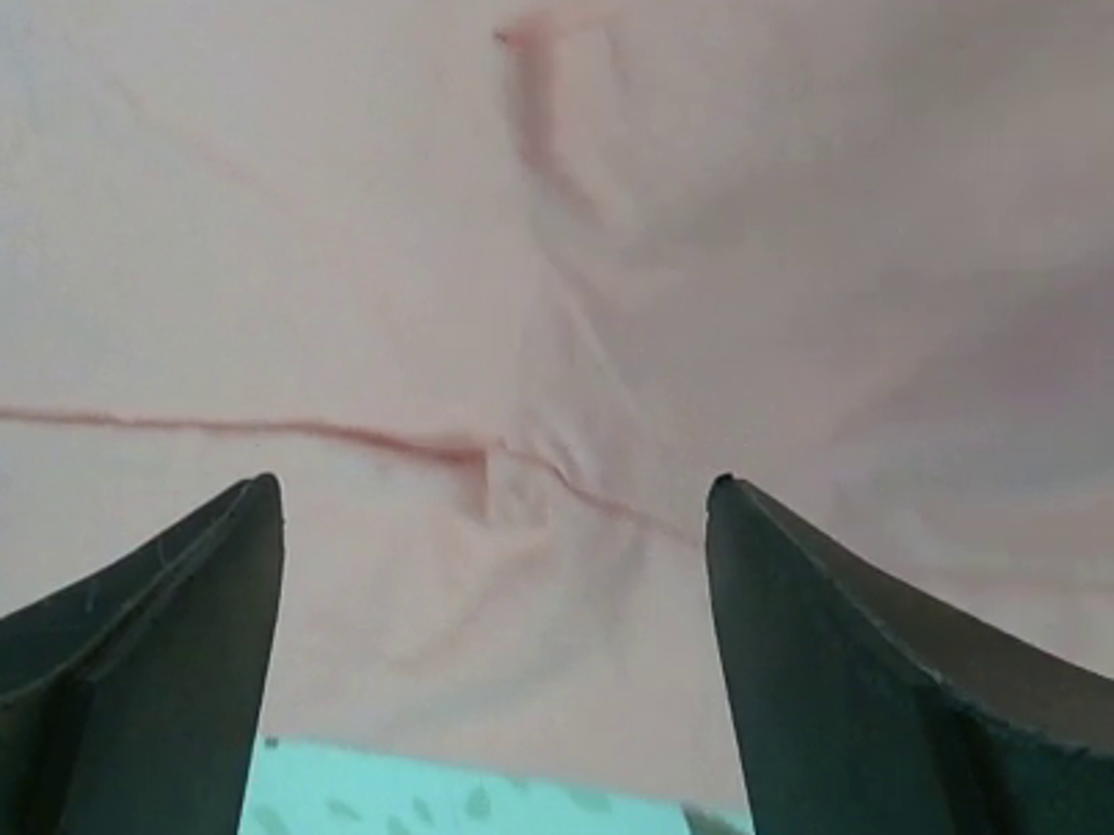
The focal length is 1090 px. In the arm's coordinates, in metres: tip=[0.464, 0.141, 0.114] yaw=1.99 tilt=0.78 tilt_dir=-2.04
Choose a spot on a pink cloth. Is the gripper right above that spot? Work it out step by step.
Pink cloth: at (500, 122)
Where the gripper would land: (737, 347)
Offset right in the image: about -0.055 m
Offset up in the image: about 0.044 m
Image right, in the arm's axes = (cos(yaw), sin(yaw)) = (cos(1.99), sin(1.99)) = (-0.407, 0.913)
Image up, in the arm's axes = (-sin(yaw), cos(yaw)) = (-0.913, -0.407)
Move = offset right * image right + offset up * image up = -0.055 * (-0.407, 0.913) + 0.044 * (-0.913, -0.407) = (-0.018, -0.068) m
Target = tip + move = (0.464, 0.141) + (-0.018, -0.068) = (0.446, 0.073) m
Distance to move = sqrt((-0.018)^2 + (-0.068)^2) = 0.070 m
Lined up (within 0.02 m)? 0.070 >= 0.02, so no
